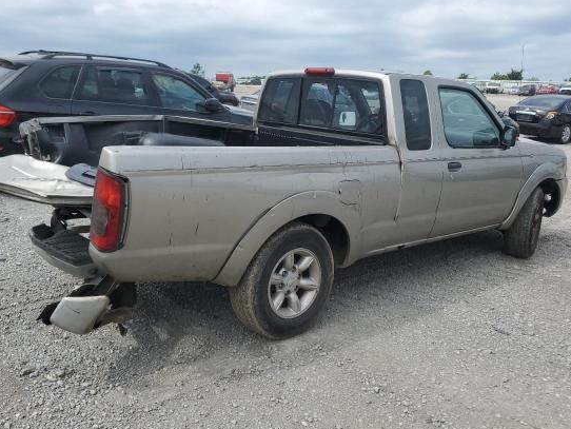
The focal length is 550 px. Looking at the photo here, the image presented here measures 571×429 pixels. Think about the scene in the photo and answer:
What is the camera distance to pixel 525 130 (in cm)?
1651

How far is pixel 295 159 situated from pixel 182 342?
53.9 inches

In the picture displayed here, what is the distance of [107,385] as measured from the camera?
3.01 m

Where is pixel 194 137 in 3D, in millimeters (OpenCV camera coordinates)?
(-770, -649, 4611)

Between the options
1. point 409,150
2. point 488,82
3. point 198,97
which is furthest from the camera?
point 488,82

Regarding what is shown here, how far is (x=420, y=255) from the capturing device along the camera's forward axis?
5.49 meters

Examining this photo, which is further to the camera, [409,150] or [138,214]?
[409,150]

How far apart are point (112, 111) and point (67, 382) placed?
478 centimetres

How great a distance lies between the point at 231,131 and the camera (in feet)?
16.5

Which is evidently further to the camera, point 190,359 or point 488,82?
point 488,82

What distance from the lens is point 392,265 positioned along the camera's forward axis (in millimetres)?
5162

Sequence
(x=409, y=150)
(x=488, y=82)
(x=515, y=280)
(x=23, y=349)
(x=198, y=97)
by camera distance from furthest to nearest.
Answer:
(x=488, y=82) → (x=198, y=97) → (x=515, y=280) → (x=409, y=150) → (x=23, y=349)

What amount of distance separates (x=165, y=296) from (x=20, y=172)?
53.4 inches

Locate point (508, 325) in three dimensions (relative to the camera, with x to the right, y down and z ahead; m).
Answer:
(1.61, 0.80, 4.03)

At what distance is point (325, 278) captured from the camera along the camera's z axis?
12.1 ft

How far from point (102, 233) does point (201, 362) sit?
1052 millimetres

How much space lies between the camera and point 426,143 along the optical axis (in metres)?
4.26

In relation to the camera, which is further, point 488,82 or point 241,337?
point 488,82

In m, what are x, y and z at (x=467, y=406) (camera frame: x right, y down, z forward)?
(0.98, 1.04, 3.00)

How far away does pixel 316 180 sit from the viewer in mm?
3486

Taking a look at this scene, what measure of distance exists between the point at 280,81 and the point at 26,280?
2.73 meters

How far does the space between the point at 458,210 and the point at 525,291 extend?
0.90m

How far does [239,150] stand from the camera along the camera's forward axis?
3.12 metres
